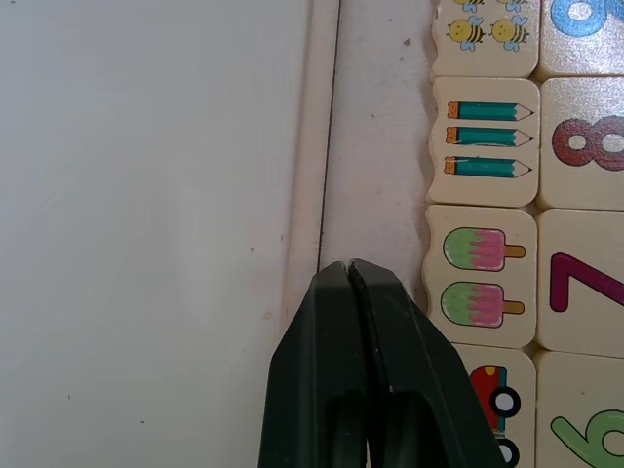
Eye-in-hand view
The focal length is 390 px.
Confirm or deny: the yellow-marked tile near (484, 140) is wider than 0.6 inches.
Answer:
yes
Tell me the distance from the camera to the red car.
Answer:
3.6 inches
